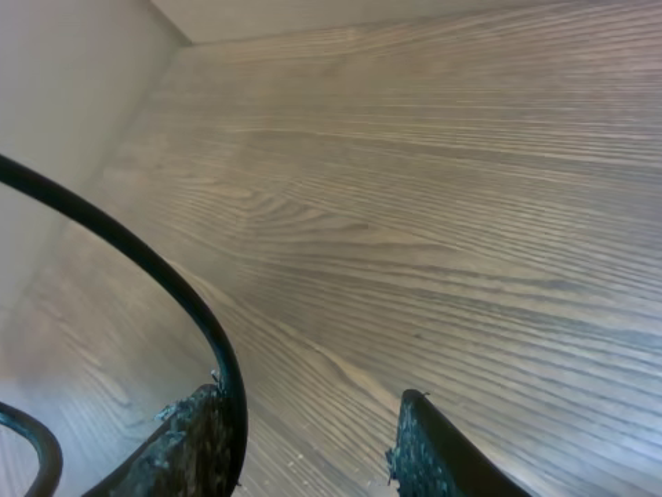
Query: For the spot at column 647, row 97 and the spot at column 643, row 383, which is farther from the camera? Use a full sentence.
Result: Seen from the camera, of the spot at column 647, row 97 and the spot at column 643, row 383 the further one is the spot at column 647, row 97.
Query: The spot at column 593, row 348: less than 20cm from camera? Write 1 for yes and 0 for no.
Result: 0
Query: Work out how far the spot at column 550, row 162 is from the camera's viewpoint. I need it in cm. Use a full sentence.
Result: The z-distance from the camera to the spot at column 550, row 162 is 35cm.
Query: Using depth, how far is the spot at column 593, row 348 from the spot at column 454, row 166 (cm)? Use a full sentence.
Result: distance from the spot at column 593, row 348 to the spot at column 454, row 166 is roughly 19cm
Query: Depth to the spot at column 312, row 80, please. I need it in cm. Use a full sentence.
Result: The distance from the camera to the spot at column 312, row 80 is 58cm.
